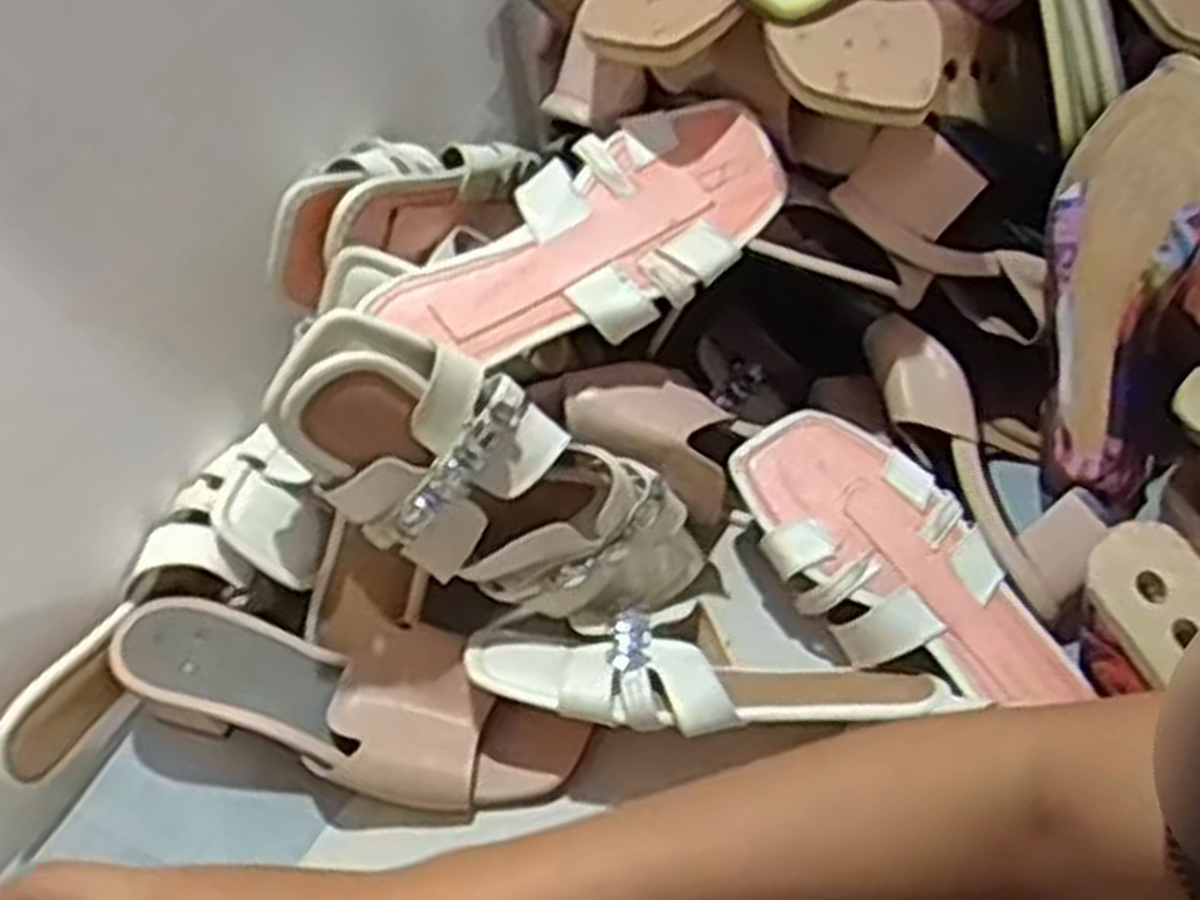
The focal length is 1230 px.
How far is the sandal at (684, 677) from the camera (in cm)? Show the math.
Edge pixels: (463, 651), (965, 709)
Physical size ≈ 26.0 cm
Size in the image = √((965 − 463)² + (709 − 651)²) = 505 px
Depth = focal length × physical size ÷ size in the image = 1230 × 26.0 ÷ 505 = 63.3 cm
